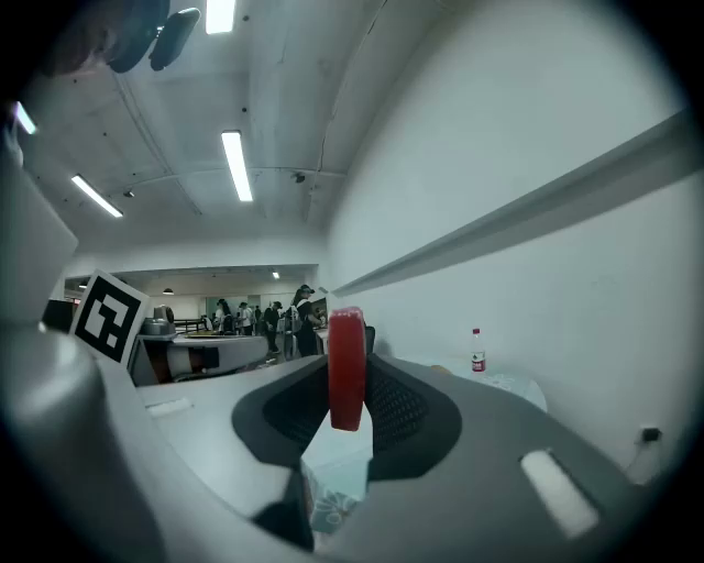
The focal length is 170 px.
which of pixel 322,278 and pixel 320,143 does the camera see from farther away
Pixel 322,278
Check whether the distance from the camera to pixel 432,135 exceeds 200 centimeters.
No
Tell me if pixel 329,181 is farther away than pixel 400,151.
Yes
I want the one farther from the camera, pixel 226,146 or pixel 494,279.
Pixel 226,146
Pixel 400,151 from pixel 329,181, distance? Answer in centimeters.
158 centimeters
